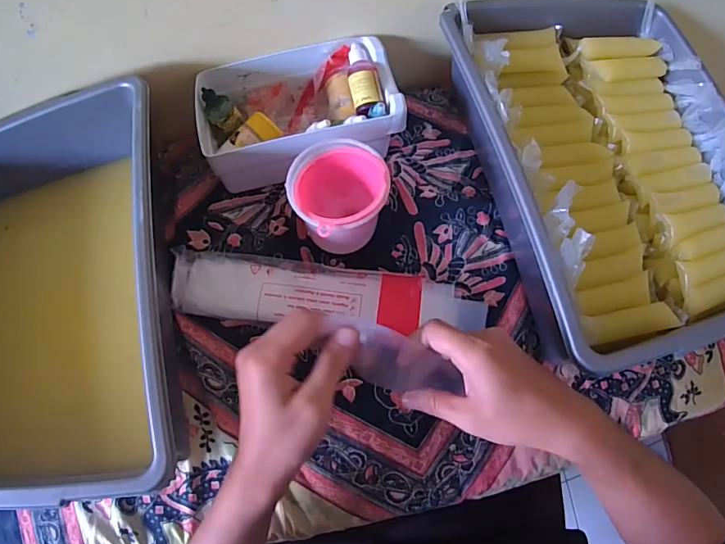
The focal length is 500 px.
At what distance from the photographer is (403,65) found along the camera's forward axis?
21.54 inches

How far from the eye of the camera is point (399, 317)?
45.9 cm

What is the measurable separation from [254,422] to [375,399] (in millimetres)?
161

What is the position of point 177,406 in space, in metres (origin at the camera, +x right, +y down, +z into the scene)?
(-0.171, 0.125, 0.434)

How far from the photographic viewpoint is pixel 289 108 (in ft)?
1.792

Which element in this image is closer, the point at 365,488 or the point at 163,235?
the point at 365,488

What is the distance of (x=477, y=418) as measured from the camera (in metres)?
0.325

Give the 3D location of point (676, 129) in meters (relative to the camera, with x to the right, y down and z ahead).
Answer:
(0.365, -0.165, 0.484)

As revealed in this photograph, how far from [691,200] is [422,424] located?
363 mm

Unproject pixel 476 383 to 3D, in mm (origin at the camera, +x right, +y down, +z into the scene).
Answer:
(77, 74, 327)

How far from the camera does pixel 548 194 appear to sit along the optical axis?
408mm

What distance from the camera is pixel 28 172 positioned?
0.457 m

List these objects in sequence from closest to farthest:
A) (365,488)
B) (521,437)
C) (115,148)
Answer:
(521,437) → (365,488) → (115,148)

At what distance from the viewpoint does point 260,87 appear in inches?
20.20

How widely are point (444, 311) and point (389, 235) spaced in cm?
9.7

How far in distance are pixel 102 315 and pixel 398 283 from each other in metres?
0.299

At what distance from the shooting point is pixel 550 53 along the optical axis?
49.3 cm

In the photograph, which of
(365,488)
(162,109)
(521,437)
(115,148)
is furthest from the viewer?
(162,109)

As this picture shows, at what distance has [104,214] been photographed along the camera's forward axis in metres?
0.491

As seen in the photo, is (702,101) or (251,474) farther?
(702,101)

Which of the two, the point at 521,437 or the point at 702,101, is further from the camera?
the point at 702,101

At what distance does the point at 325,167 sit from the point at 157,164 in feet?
0.665

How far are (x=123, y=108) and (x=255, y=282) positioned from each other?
0.732 feet
